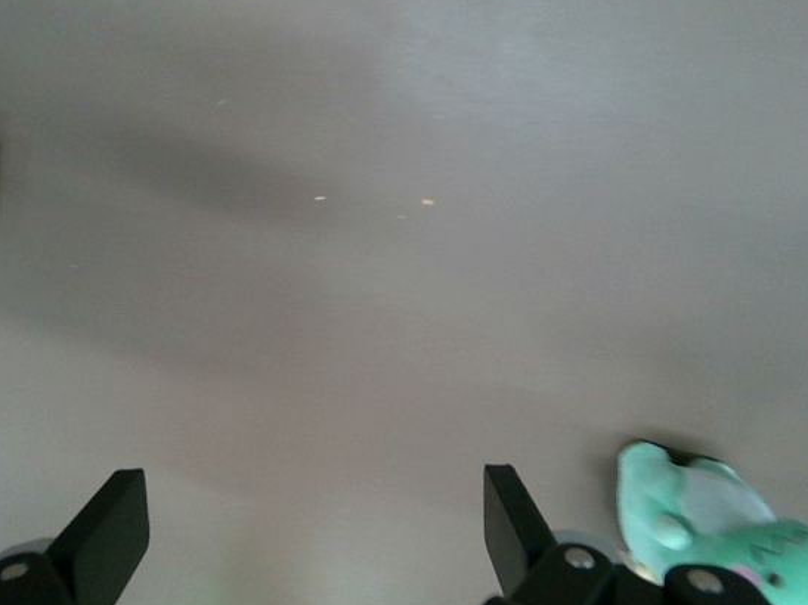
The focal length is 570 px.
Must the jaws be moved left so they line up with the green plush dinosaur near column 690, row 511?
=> no
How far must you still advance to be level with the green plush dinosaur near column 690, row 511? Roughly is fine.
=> Roughly 25 centimetres ahead of the tips.
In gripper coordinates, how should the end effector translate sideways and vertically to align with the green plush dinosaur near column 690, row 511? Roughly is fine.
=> You'd move 27 centimetres right and 16 centimetres down.
